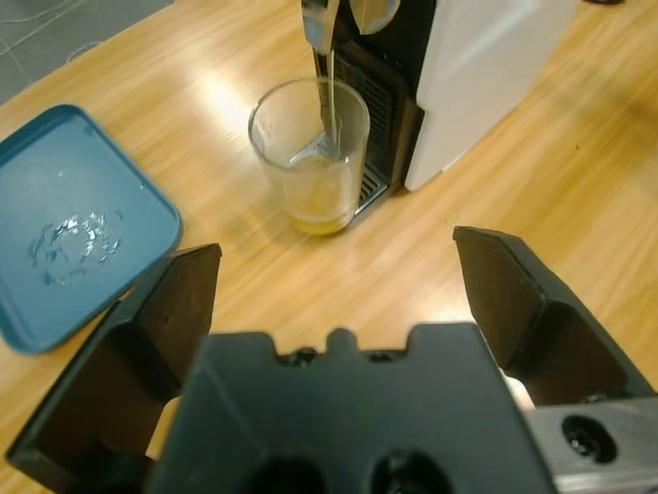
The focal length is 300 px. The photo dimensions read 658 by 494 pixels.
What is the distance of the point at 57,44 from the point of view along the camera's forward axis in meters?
1.51

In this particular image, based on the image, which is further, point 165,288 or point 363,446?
point 165,288

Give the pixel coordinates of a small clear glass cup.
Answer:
[312,155]

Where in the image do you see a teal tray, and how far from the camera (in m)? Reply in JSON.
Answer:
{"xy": [72, 225], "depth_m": 0.280}

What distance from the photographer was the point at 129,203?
287mm

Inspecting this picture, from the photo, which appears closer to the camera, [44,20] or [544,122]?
[544,122]

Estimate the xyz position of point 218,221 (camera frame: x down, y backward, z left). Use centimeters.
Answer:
(-4.1, -28.1, 10.8)

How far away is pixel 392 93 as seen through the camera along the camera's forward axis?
18.3 cm

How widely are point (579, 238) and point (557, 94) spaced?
0.573 feet

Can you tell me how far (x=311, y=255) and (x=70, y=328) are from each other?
199 mm

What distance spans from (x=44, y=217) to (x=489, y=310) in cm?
37.9

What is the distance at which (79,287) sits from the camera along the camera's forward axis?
0.26m

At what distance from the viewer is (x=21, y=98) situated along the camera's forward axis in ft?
1.12

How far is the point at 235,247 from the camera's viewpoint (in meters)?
0.27

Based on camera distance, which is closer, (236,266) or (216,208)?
(236,266)

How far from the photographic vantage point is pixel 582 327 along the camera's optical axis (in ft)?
0.22

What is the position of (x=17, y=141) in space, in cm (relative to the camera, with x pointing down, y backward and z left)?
(-13.3, -31.1, 33.7)

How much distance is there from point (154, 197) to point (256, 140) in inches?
6.47

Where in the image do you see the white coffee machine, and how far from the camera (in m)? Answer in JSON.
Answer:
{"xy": [484, 71], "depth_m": 0.201}

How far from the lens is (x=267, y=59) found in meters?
0.35
